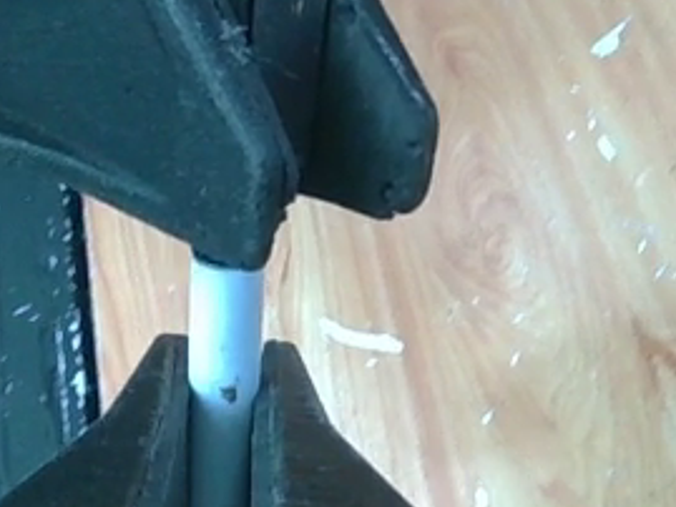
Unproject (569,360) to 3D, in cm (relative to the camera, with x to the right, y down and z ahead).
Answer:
(7.3, 3.4, 31.8)

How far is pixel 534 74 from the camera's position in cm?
36.1

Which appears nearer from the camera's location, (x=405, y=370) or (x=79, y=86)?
(x=79, y=86)

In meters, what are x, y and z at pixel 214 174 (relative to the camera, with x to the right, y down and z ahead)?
(-0.013, -0.008, 0.100)

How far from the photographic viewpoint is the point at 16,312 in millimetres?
419

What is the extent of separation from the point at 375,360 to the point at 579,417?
72mm

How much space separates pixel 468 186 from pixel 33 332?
0.194m

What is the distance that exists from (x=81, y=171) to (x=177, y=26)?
0.023 meters

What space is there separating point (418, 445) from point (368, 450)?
0.059 ft

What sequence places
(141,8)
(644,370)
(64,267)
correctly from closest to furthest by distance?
(141,8)
(644,370)
(64,267)

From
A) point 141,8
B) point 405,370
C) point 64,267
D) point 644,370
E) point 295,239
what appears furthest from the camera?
point 64,267

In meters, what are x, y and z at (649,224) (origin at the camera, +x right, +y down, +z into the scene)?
(0.100, -0.009, 0.323)

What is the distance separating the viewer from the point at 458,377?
12.99 inches

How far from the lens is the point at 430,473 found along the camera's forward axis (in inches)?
12.67

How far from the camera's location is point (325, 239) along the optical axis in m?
0.370

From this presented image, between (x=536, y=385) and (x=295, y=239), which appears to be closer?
(x=536, y=385)

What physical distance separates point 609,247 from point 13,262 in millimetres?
256

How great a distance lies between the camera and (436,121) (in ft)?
0.366

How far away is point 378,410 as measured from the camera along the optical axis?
0.337 meters

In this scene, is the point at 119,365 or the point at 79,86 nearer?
the point at 79,86

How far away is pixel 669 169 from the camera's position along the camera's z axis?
1.074 feet

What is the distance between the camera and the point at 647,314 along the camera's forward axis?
0.313m

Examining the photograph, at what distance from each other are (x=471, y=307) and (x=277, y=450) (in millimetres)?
243
